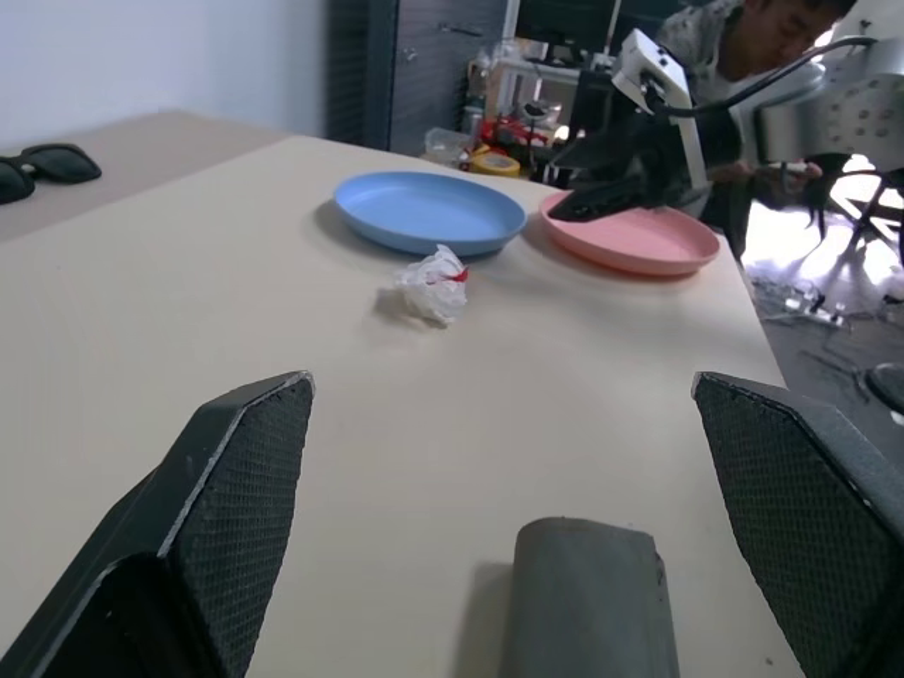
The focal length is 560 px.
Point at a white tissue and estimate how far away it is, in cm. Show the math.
Pixel: (428, 288)
Opposite edges: (409, 307), (465, 270)
Size in the image = √((465 - 409)² + (307 - 270)²) = 67 px
Real size ≈ 5.0 cm
Distance = focal length × real size / size in the image = 560 × 5.0 / 67 = 41.8 cm
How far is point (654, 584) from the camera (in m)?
0.20
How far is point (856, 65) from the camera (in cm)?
36.4
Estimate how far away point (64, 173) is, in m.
0.54
